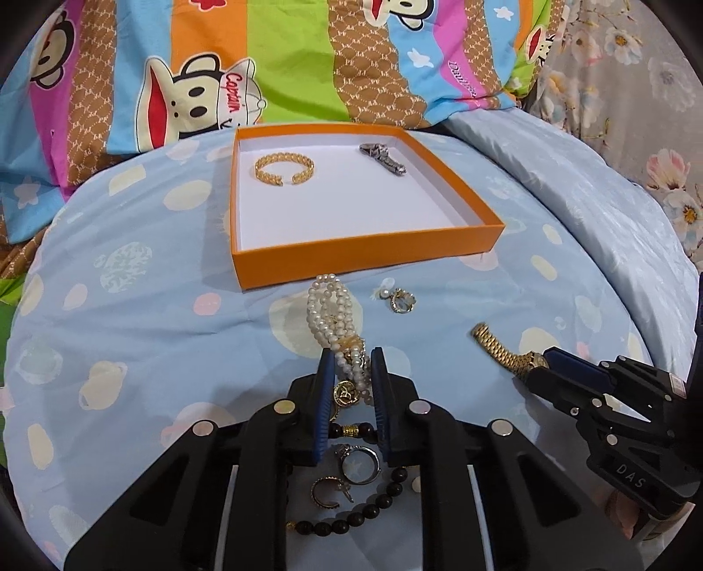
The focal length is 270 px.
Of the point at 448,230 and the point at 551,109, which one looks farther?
the point at 551,109

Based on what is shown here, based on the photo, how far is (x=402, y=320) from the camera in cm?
16.3

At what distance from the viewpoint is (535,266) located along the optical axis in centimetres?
22.0

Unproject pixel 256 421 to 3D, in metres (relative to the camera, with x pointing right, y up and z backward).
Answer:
(-0.029, -0.041, -0.071)

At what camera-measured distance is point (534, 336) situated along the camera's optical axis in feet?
0.56

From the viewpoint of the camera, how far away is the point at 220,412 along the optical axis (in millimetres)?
114

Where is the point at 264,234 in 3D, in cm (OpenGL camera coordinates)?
(-6.4, 3.7, -18.9)

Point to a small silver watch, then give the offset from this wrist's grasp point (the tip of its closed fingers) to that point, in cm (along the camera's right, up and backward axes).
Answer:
(382, 159), offset (3.6, 17.8, -15.3)

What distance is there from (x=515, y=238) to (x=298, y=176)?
22.5 centimetres

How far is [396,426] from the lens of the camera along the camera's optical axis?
7.2 centimetres

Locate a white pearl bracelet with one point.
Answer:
[330, 308]

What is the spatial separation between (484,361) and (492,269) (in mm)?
87

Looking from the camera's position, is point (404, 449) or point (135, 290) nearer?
point (404, 449)

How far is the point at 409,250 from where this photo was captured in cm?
18.0

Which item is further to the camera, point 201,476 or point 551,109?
point 551,109

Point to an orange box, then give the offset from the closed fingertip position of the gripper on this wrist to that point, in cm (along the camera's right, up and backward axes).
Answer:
(365, 259), offset (0.9, 5.1, -4.1)

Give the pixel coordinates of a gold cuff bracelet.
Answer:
(284, 169)

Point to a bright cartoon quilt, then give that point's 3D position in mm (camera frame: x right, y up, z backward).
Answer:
(229, 79), at (-194, 326, -303)

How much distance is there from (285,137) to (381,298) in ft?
0.74

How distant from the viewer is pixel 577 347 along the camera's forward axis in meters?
0.17

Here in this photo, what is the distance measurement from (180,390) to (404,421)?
0.379 feet

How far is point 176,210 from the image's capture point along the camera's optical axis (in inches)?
7.62
